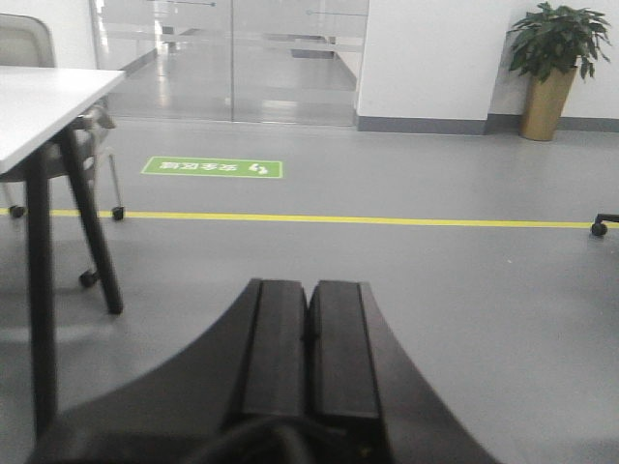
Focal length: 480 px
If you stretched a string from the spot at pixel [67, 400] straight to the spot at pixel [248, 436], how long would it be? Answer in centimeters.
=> 134.9 centimeters
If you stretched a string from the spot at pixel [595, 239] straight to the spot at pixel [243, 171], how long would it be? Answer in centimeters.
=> 176.2 centimeters
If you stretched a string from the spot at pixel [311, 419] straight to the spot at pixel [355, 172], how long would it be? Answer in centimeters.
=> 271.3 centimeters
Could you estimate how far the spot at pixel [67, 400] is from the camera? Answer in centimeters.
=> Estimated at 120.2 centimeters.
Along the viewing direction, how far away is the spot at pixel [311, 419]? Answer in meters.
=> The depth is 0.080 meters.
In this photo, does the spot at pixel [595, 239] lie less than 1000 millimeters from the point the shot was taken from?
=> No
